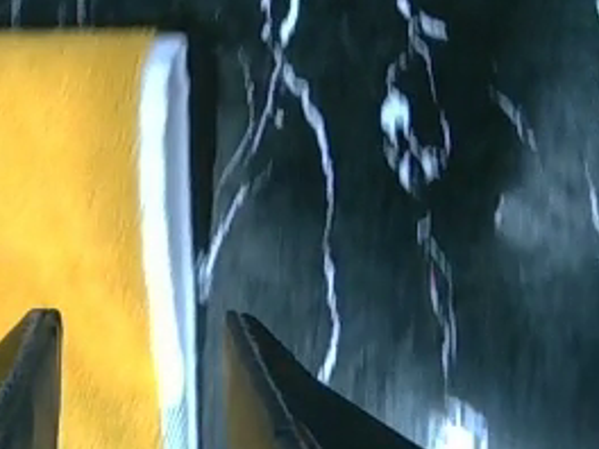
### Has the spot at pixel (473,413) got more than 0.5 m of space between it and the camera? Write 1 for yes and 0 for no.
0

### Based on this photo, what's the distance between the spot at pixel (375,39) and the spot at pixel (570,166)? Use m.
0.047 m or so.

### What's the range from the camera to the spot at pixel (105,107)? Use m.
About 0.187 m.

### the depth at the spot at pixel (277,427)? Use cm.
It's 9.5 cm away.

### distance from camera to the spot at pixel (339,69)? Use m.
The camera is 0.192 m from the spot at pixel (339,69).

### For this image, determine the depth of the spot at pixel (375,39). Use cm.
Around 19.0 cm.

